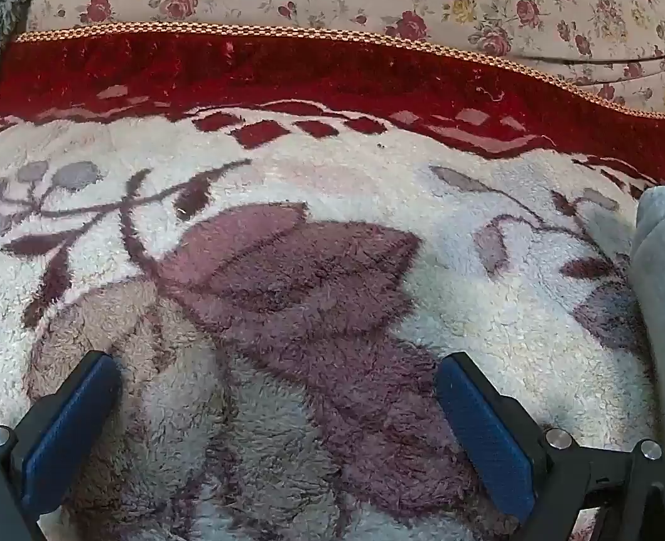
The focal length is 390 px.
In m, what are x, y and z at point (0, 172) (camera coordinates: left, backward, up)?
(0.186, -0.153, 0.053)

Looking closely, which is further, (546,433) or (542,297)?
(542,297)

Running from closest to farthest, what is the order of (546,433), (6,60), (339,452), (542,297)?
(546,433) → (339,452) → (542,297) → (6,60)

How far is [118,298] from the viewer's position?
11.8 cm

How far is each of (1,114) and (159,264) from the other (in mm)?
267

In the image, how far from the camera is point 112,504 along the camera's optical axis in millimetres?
77

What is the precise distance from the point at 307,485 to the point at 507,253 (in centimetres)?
12.1

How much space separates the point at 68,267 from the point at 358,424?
11.8 cm

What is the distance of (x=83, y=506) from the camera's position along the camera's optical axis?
0.245ft

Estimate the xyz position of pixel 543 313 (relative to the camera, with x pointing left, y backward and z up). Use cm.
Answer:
(-8.4, -13.6, -1.8)

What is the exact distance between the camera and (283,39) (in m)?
0.251

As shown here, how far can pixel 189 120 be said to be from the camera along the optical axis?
8.03 inches

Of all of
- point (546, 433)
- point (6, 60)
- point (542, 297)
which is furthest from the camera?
point (6, 60)

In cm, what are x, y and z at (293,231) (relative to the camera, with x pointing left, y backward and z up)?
(1.5, -14.8, 1.5)

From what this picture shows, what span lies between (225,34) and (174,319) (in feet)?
0.775

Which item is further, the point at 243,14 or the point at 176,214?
the point at 243,14

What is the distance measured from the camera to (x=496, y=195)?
0.183m

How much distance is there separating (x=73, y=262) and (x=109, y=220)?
1.02 inches

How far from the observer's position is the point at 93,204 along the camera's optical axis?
0.145 meters

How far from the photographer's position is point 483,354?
122 millimetres

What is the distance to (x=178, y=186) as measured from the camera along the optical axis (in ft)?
0.522

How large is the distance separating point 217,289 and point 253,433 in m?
0.051
